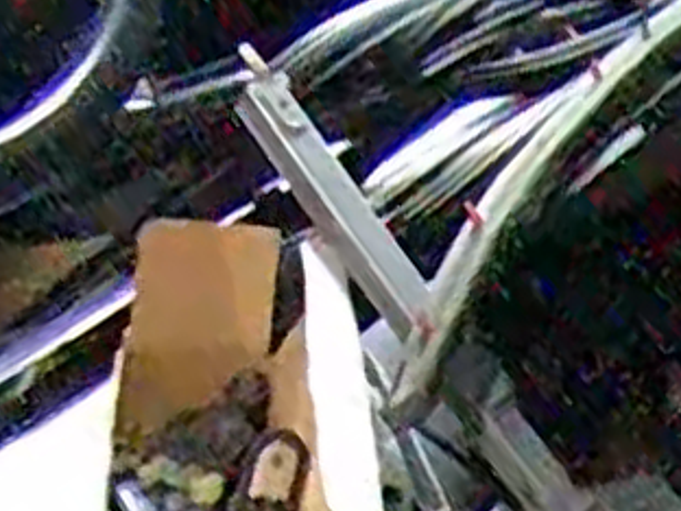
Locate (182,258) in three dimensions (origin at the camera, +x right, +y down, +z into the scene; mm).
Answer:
(-70, 2, 669)

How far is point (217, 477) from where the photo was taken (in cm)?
67.0

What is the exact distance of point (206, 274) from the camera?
2.254 feet

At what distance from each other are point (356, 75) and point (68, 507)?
311 mm

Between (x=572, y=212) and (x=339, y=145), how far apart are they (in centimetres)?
30.9

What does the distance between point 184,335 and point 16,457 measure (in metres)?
0.143

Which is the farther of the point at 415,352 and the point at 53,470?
the point at 53,470

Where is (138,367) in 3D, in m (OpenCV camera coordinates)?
(-0.096, 0.054, 0.718)

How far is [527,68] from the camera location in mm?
1003

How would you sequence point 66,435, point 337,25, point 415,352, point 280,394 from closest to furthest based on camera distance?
point 415,352 < point 280,394 < point 66,435 < point 337,25

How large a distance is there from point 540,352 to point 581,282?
0.115 ft

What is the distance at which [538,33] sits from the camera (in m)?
1.017

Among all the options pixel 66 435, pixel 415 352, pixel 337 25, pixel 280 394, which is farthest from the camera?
pixel 337 25

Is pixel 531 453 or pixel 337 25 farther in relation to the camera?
pixel 337 25

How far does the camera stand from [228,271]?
683 millimetres

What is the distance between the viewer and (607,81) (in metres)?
0.795

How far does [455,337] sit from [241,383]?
0.116m

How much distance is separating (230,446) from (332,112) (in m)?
0.297

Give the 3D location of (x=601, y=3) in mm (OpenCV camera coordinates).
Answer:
(189, -183, 1066)

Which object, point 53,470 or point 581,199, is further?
point 53,470

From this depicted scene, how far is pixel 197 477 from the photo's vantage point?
26.47 inches

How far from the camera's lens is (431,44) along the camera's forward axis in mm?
956

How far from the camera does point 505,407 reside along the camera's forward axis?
63.0 cm
